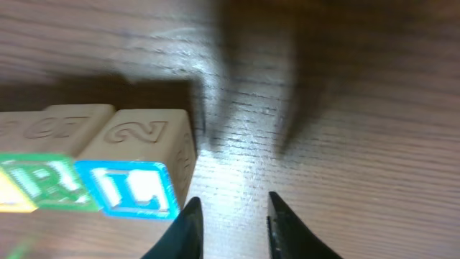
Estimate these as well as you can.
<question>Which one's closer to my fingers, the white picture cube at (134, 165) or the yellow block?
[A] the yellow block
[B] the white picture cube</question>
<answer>B</answer>
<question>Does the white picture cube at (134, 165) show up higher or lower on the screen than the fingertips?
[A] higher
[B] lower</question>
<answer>A</answer>
